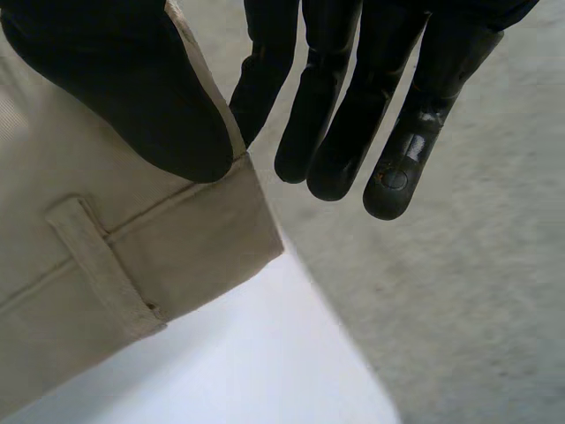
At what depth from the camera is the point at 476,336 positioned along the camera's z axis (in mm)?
629

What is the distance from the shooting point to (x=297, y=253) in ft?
2.248

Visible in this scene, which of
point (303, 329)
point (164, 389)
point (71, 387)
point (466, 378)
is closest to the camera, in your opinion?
point (71, 387)

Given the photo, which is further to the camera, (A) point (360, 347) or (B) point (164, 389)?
(A) point (360, 347)

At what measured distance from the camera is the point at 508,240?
59.4 centimetres

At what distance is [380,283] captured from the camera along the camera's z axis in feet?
2.261

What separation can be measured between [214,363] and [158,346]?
2.65 inches

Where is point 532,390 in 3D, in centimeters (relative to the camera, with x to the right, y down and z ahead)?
(44.3, 31.7, 60.3)

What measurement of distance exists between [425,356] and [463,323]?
0.323ft

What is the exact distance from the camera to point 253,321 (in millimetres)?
448

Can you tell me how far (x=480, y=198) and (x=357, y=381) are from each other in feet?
1.242

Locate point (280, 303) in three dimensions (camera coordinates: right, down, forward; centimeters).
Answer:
(0.1, 14.1, 52.3)

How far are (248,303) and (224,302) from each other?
4.8 cm

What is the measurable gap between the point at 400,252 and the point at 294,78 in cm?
40.9

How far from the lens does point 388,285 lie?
0.683 m

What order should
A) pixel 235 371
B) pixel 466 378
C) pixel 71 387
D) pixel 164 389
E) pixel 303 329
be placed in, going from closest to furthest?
pixel 71 387 < pixel 164 389 < pixel 235 371 < pixel 303 329 < pixel 466 378

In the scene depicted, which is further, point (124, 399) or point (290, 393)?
point (290, 393)

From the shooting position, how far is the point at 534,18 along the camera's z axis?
0.549 m

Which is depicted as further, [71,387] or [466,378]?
[466,378]

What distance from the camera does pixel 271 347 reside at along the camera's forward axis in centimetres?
44.6

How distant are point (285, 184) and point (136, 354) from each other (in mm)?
503

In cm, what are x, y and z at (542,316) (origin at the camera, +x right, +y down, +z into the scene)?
(44.7, 18.3, 58.5)

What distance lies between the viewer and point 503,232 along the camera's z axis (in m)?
0.596
